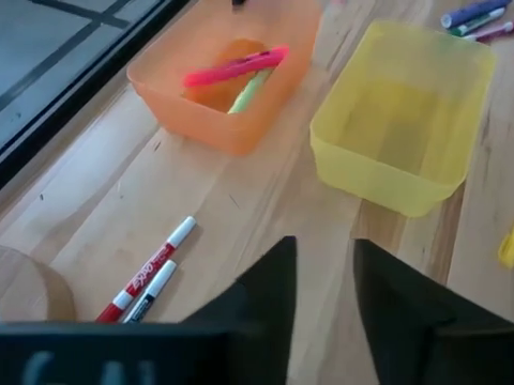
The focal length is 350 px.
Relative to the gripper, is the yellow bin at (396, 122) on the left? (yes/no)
no
